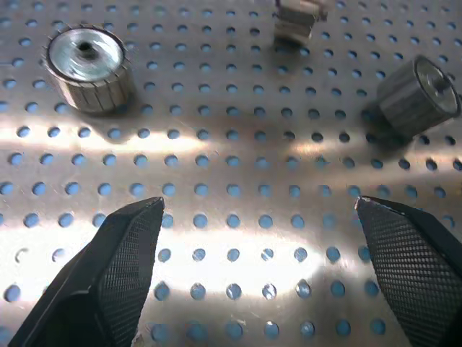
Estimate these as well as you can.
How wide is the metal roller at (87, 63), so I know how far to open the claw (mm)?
40

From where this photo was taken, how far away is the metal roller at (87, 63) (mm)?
148

